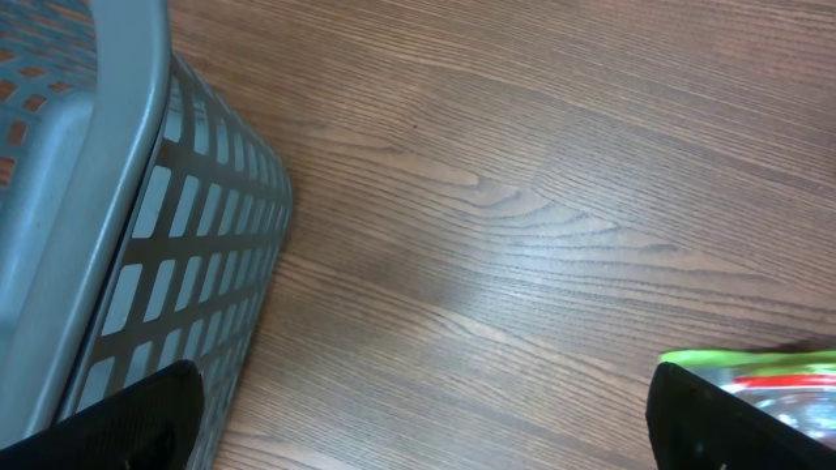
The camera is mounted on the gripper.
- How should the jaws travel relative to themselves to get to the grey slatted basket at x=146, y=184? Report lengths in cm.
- left: 8.9cm, up: 2.7cm, forward: 6.1cm
